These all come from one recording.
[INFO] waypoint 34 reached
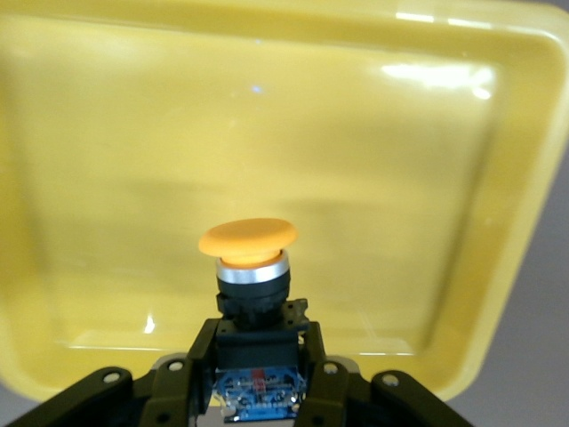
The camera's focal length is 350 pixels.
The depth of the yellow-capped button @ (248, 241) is 13.2 centimetres.
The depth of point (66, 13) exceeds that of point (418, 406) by 7.1 centimetres.
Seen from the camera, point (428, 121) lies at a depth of 20.8 centimetres.
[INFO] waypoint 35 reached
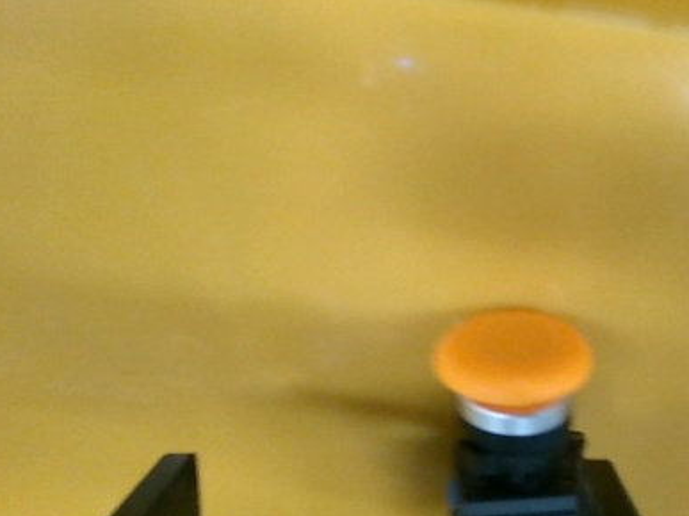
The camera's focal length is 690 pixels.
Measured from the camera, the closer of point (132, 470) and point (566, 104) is point (566, 104).
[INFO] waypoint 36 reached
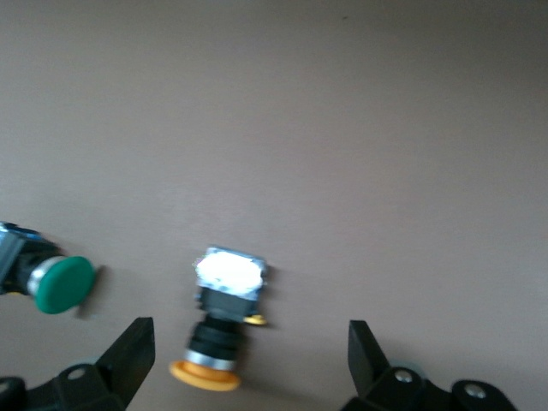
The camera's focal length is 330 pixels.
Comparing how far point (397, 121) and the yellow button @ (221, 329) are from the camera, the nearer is the yellow button @ (221, 329).
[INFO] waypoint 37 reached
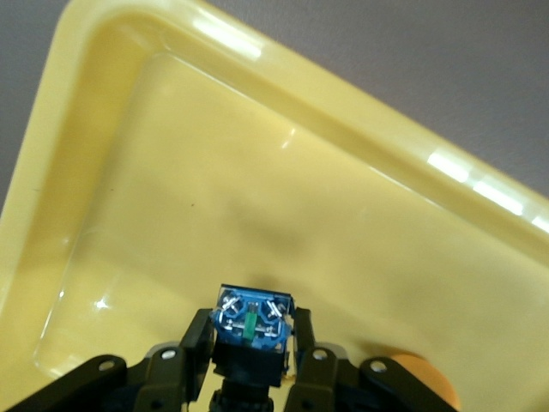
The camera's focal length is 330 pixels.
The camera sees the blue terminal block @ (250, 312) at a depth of 14.7 centimetres.
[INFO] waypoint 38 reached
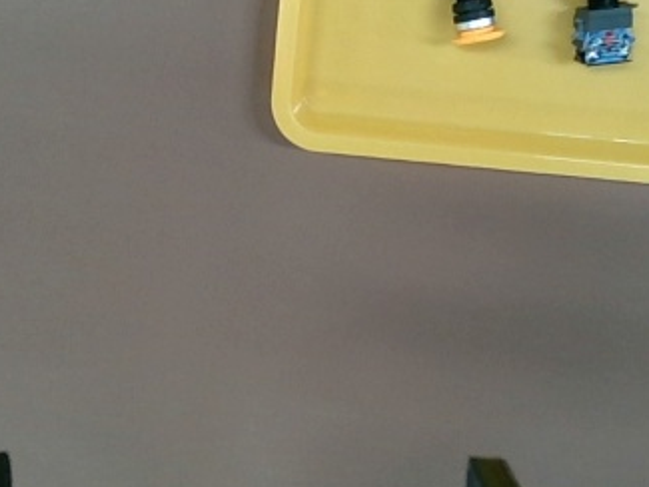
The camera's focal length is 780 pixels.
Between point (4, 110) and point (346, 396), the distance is 36.0 centimetres.
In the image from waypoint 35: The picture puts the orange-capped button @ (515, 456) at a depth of 17.1 centimetres.
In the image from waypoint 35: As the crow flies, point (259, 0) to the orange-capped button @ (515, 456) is 12.8 centimetres.
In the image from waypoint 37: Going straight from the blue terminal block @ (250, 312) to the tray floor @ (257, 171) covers 6.8 centimetres.
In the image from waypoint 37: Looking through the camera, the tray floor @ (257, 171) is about 16.9 centimetres away.
